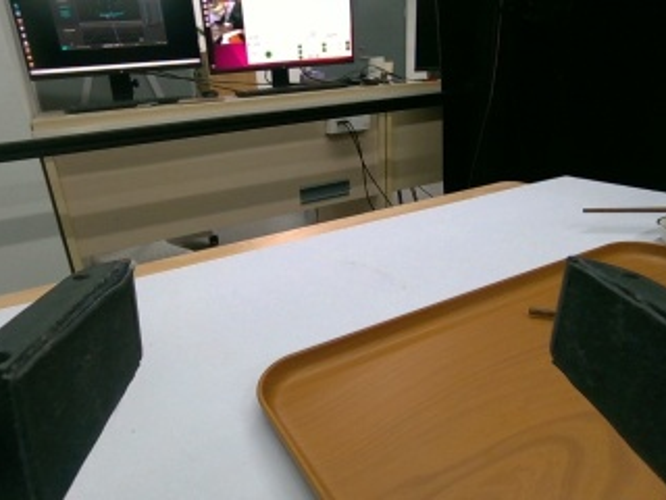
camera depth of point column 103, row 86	1.8m
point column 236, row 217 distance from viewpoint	1.5m
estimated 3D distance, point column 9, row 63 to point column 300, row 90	0.9m
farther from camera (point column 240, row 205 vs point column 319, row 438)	point column 240, row 205
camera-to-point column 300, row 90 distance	1.7m
